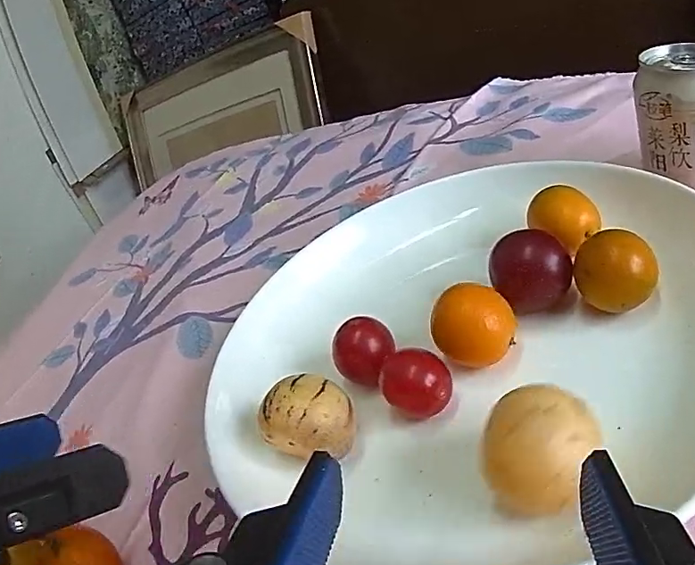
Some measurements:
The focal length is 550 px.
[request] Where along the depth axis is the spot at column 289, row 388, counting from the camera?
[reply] 0.213 m.
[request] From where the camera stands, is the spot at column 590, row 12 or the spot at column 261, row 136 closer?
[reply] The spot at column 590, row 12.
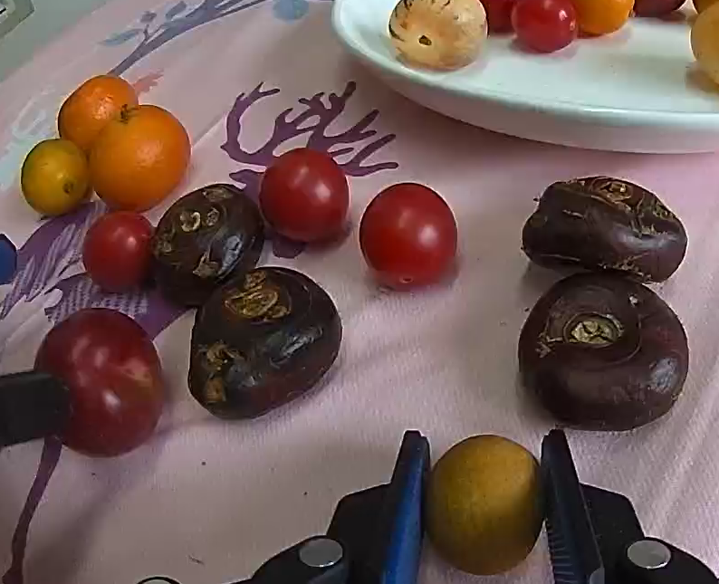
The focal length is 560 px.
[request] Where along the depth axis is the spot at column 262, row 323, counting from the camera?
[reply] 0.142 m.
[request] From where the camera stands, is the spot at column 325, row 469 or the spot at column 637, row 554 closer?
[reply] The spot at column 637, row 554.
